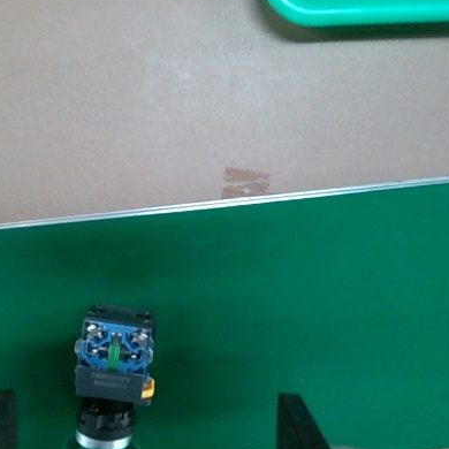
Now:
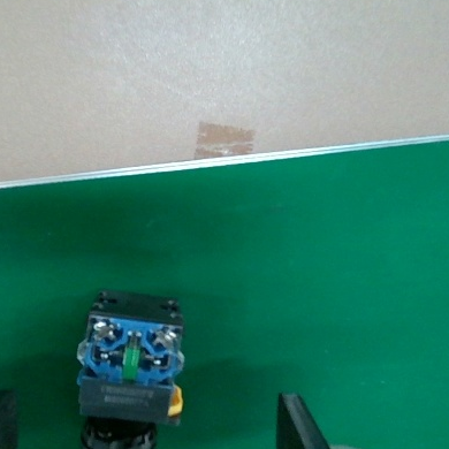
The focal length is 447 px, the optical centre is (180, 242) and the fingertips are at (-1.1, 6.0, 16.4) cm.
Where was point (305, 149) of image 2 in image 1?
[311, 188]
